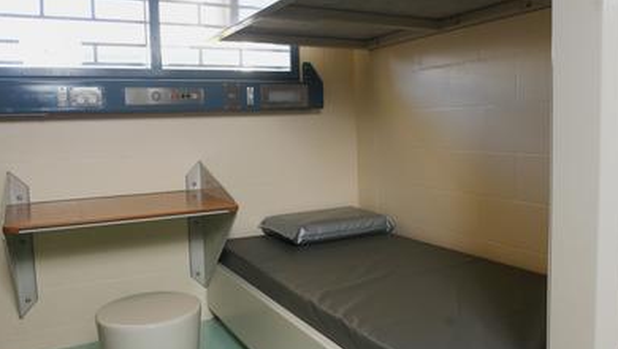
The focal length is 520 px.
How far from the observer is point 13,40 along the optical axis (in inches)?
96.2

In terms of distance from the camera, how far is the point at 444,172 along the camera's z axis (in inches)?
99.7

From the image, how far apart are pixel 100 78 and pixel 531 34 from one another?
1940mm

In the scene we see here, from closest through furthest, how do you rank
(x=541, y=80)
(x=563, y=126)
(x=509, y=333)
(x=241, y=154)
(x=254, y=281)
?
(x=563, y=126), (x=509, y=333), (x=541, y=80), (x=254, y=281), (x=241, y=154)

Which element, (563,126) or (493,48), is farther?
(493,48)

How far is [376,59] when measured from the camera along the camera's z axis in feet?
9.85

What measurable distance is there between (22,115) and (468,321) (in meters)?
2.08

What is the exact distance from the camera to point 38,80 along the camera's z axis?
2.40 m

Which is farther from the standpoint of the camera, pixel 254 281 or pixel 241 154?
pixel 241 154

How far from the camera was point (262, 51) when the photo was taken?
10.0ft

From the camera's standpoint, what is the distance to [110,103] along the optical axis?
2.49m

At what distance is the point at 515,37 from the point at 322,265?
4.08 ft

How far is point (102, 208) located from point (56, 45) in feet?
2.78

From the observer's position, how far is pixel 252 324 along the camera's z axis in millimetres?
2296

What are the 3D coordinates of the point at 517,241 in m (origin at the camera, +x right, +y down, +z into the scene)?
(0.88, 0.28, 2.15)

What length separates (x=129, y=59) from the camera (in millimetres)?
2683

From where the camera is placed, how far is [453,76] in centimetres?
243

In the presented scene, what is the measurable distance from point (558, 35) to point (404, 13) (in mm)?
1291

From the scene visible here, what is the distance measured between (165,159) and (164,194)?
18 centimetres

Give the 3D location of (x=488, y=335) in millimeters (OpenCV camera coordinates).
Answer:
(509, 454, 1443)

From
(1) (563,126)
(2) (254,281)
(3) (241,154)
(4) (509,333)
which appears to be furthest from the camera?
(3) (241,154)

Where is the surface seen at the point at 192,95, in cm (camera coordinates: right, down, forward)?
(-59, -40, 265)
